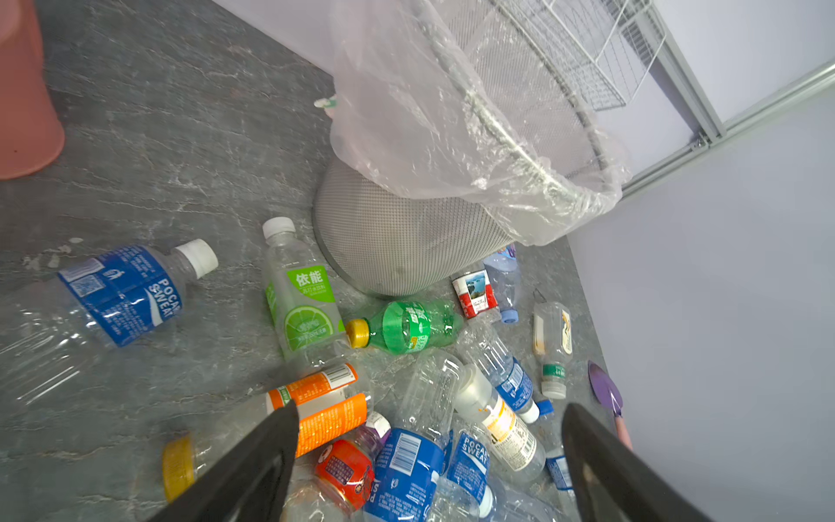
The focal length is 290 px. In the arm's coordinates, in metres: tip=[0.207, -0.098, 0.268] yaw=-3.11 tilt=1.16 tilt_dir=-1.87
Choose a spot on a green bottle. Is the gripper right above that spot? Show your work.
Green bottle: at (413, 325)
Spot straight below the gripper: (251, 449)
Gap right in the picture ≈ 0.134 m
Gap up in the picture ≈ 0.122 m
Picture right, in the arm's axes = (cos(yaw), sin(yaw)) = (cos(-3.11), sin(-3.11)) = (-1.000, -0.032)
Picture up, in the arm's axes = (-sin(yaw), cos(yaw)) = (0.032, -1.000)
Move = gap right * picture right + gap up * picture up = 0.134 * (-1.000, -0.032) + 0.122 * (0.032, -1.000) = (-0.130, -0.126) m
Goal = tip + move = (0.207, -0.098) + (-0.130, -0.126) = (0.077, -0.224) m
Length of the move = sqrt((-0.130)^2 + (-0.126)^2) = 0.181 m
Lined up (within 0.02 m)? 0.181 >= 0.02, so no
